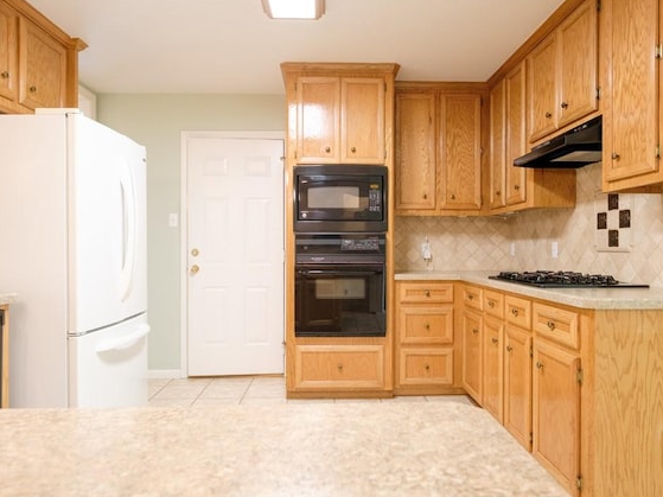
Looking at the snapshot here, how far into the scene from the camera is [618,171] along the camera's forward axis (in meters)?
1.88

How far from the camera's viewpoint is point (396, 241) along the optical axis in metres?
3.66

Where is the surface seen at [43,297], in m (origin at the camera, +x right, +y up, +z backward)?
(-1.30, -0.22, -1.93)

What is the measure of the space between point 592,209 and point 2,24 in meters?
3.43

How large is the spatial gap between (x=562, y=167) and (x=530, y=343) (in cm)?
127

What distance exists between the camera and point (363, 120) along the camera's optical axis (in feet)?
10.2

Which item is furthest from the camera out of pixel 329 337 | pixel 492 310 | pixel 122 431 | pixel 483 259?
pixel 483 259

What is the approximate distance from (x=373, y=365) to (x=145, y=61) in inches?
108

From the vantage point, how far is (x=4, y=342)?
1.81m

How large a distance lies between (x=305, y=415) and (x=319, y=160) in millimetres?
2681

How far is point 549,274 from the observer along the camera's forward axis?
256cm

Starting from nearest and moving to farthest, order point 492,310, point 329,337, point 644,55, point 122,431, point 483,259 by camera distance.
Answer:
point 122,431 → point 644,55 → point 492,310 → point 329,337 → point 483,259

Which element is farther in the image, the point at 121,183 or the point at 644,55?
the point at 121,183

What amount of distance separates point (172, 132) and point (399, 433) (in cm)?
370

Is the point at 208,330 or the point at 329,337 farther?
the point at 208,330

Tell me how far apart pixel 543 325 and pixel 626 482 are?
2.17ft

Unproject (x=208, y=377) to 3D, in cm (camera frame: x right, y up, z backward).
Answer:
(-107, -112, -369)

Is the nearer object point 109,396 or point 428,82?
point 109,396

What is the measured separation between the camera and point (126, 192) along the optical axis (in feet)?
7.55

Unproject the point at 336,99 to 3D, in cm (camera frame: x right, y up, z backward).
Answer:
(4, 109, -309)

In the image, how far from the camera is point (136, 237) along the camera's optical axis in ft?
7.89

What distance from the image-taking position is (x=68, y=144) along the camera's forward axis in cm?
196

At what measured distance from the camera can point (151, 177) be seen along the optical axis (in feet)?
12.0
